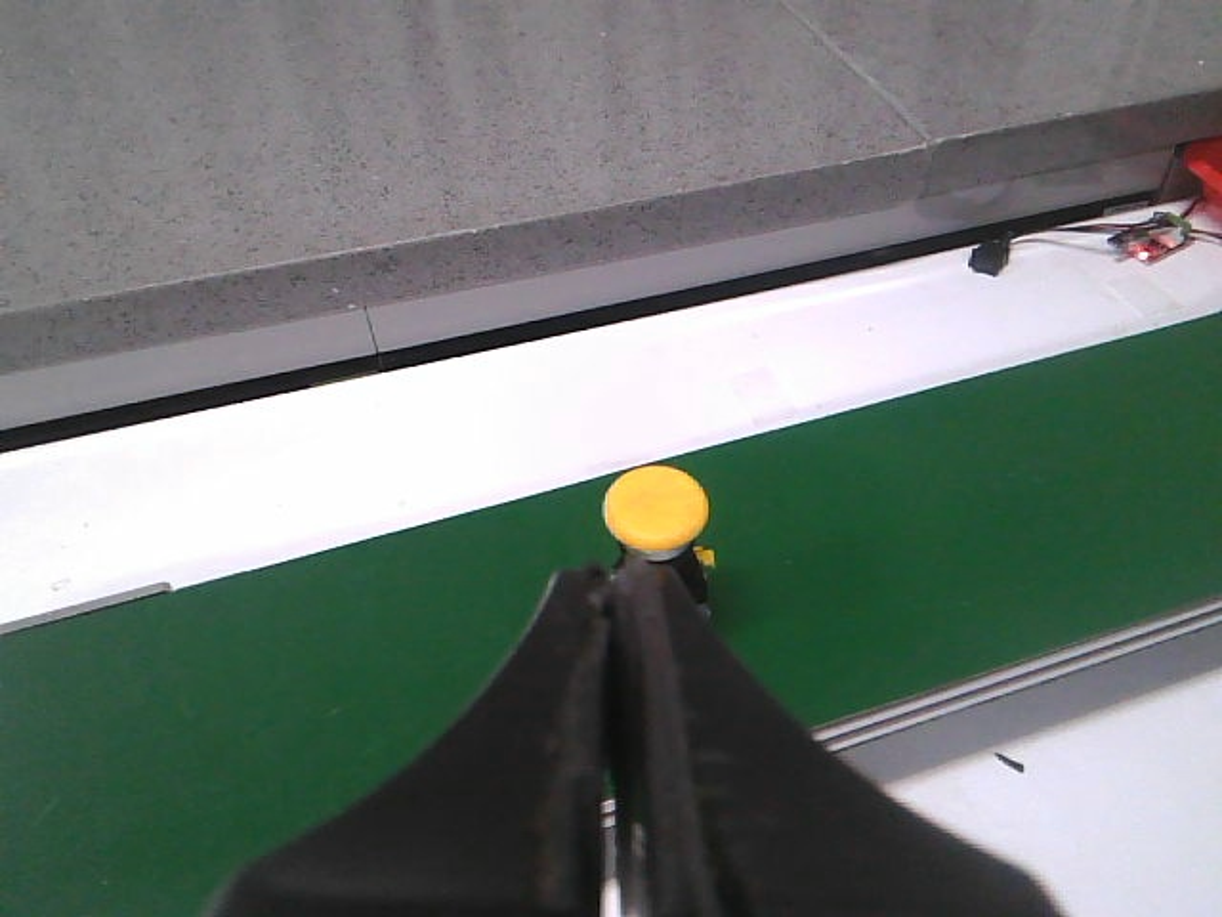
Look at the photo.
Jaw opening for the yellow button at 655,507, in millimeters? 35 mm
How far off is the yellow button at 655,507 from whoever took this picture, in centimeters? 31.3 cm
